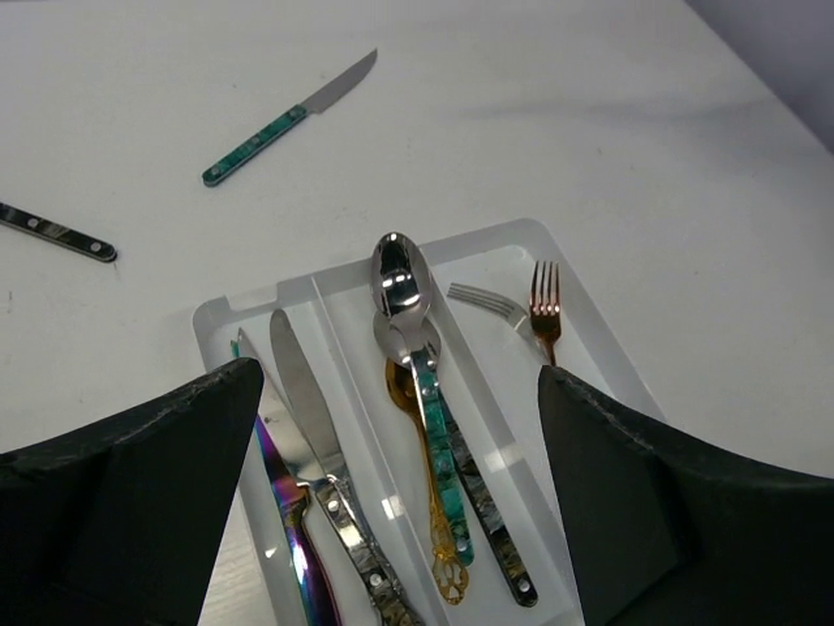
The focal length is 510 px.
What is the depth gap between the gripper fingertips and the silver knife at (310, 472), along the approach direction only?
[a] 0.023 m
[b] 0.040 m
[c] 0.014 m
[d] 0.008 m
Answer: b
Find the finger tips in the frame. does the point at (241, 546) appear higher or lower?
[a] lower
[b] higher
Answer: a
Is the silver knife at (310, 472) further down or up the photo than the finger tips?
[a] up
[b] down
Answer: b
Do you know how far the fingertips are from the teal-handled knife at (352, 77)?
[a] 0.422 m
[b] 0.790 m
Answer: a
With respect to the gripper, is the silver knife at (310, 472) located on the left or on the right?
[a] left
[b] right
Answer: a
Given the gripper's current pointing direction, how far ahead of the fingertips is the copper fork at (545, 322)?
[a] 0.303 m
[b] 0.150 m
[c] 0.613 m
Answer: b
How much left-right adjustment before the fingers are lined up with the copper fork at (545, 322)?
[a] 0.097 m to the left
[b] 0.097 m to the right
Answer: b
